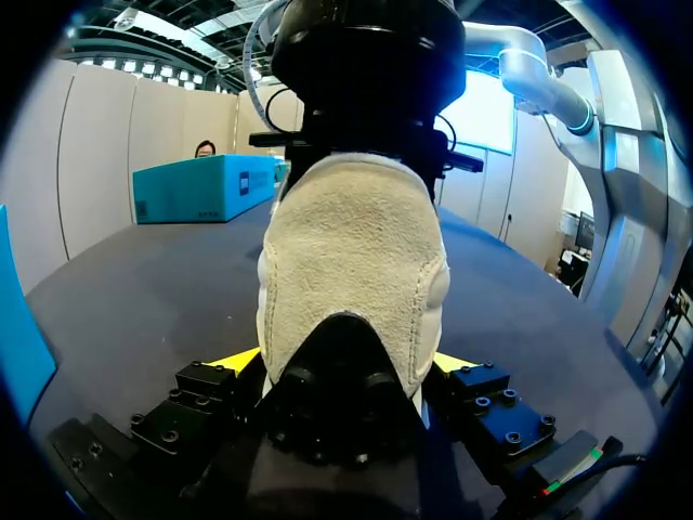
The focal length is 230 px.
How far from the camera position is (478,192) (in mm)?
1887

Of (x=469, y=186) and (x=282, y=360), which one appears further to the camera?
(x=469, y=186)

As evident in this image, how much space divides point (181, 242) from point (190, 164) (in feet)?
0.586

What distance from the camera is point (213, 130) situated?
2044 millimetres

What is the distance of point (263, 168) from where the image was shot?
0.598m

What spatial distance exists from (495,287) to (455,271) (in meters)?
0.062

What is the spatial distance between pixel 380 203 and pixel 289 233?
30 millimetres

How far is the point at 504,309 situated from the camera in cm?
20.7

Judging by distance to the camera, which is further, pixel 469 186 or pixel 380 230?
pixel 469 186

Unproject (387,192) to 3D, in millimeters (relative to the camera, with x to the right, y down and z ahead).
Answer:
(13, -23, 68)

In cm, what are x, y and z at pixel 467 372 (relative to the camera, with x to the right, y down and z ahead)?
(4.4, 3.8, 6.7)

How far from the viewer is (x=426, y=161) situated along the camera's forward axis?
0.105m

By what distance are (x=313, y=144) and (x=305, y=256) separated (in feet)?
0.240

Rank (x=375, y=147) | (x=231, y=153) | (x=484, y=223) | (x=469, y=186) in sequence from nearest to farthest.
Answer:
(x=375, y=147) < (x=469, y=186) < (x=484, y=223) < (x=231, y=153)

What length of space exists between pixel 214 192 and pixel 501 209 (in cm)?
253.1

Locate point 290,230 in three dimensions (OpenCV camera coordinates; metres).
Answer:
(-0.017, -0.011, 0.071)

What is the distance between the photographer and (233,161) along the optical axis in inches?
16.02

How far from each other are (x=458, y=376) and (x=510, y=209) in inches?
103.15

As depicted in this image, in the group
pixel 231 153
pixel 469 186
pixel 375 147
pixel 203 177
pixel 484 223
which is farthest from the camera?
pixel 231 153

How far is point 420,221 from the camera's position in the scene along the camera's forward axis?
0.232 feet

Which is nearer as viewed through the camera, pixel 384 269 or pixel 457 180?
pixel 384 269

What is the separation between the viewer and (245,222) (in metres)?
0.428

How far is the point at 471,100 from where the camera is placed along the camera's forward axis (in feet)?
3.806
